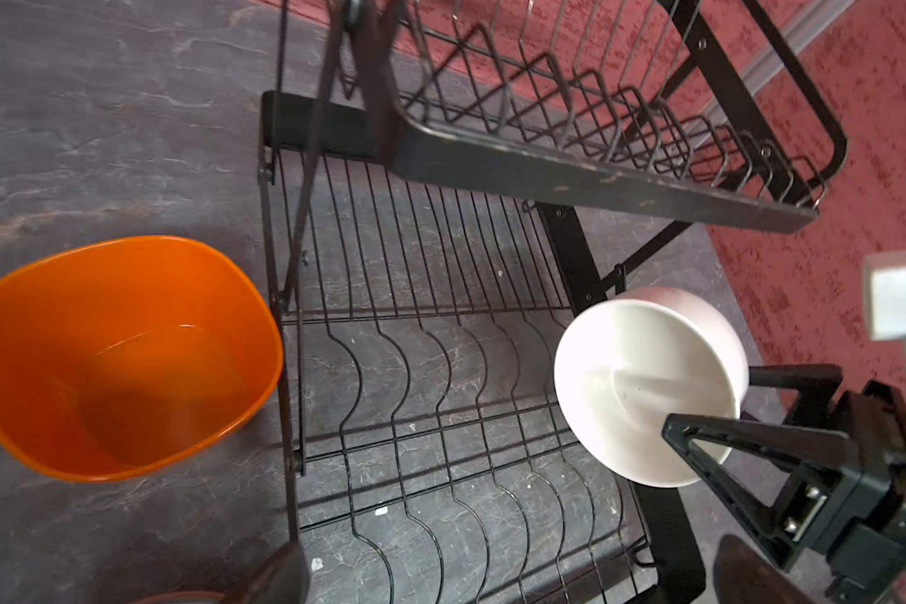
Is the claim 'the white bowl seen at column 651, row 357 is not on the left side of the photo' correct?
Answer:
Yes
To get rid of the orange bowl seen at column 122, row 350 with a single half-width crop, which side should I cut away, right or left?
Answer:
Left
Which way should I slide the crop box to centre the orange bowl seen at column 122, row 350, right or left?
Answer:
Left
